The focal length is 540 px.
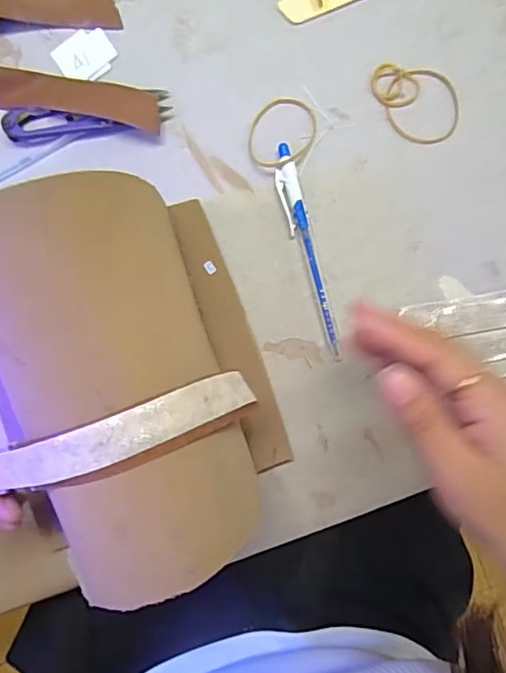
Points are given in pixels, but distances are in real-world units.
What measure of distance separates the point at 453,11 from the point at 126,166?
0.750 feet

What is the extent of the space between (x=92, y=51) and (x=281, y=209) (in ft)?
0.502

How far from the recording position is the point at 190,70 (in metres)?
0.340

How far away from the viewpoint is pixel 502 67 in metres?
0.351

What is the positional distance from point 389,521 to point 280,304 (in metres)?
0.181

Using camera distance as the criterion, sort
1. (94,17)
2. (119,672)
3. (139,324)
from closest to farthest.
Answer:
(139,324) < (94,17) < (119,672)

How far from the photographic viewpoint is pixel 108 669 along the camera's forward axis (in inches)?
15.18

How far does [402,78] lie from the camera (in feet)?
1.140

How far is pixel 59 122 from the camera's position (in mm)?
339

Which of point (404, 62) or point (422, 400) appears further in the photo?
point (404, 62)

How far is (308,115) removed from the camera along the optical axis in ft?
1.134

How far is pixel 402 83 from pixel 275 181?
0.334ft

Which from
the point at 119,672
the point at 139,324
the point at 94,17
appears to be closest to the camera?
the point at 139,324

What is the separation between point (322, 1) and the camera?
34.3 centimetres

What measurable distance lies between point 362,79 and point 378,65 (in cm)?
1.2

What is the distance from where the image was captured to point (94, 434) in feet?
0.721

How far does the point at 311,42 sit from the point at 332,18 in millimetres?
20

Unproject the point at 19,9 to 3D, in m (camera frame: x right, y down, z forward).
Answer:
(-0.142, -0.199, 0.329)

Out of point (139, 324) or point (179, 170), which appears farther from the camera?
point (179, 170)

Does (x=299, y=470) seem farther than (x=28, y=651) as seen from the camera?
No

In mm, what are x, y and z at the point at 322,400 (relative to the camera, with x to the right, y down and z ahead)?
(45, 42, 355)

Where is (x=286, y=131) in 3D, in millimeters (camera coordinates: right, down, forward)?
(21, -129, 345)

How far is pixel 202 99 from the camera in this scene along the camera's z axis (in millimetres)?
342
